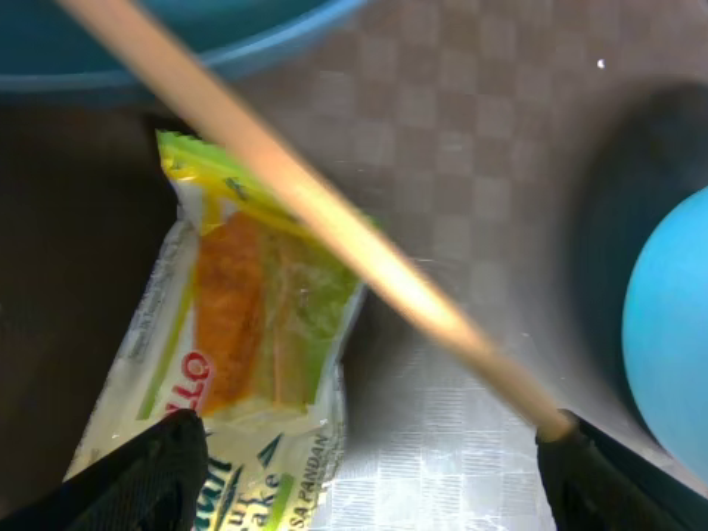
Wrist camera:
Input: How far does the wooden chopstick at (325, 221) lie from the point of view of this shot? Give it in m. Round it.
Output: 0.07m
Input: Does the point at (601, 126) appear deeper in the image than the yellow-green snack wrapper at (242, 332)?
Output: Yes
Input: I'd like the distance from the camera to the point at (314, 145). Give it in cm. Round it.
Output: 13cm
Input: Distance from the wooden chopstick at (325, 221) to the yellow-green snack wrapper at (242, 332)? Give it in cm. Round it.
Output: 6cm
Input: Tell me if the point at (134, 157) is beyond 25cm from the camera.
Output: No
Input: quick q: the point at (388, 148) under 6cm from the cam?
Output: No
